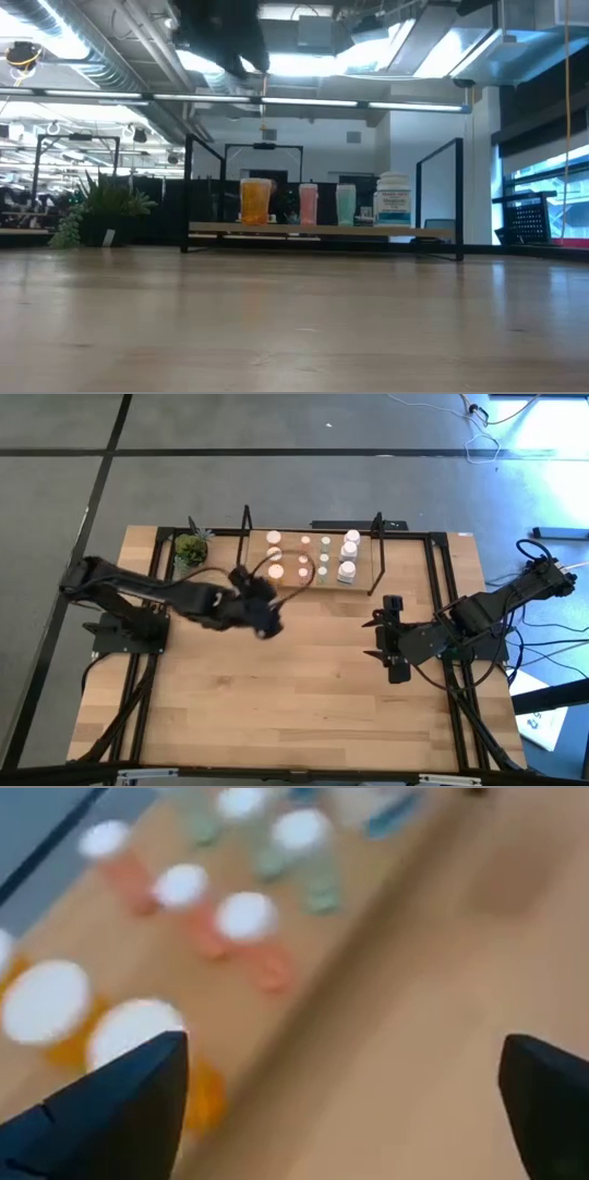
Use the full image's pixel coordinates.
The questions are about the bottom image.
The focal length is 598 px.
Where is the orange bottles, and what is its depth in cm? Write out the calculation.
Pixel: (46, 1003)
Opposite edges: (35, 1046), (74, 965)
Span in pixels = sqrt((74 - 35)^2 + (1046 - 965)^2) = 90 px
Real span ≈ 4.2 cm
Distance = focal length * real span / span in pixels = 598 * 4.2 / 90 = 27.9 cm
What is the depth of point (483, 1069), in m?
0.330
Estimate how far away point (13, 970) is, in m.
0.311
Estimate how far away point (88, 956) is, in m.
0.384
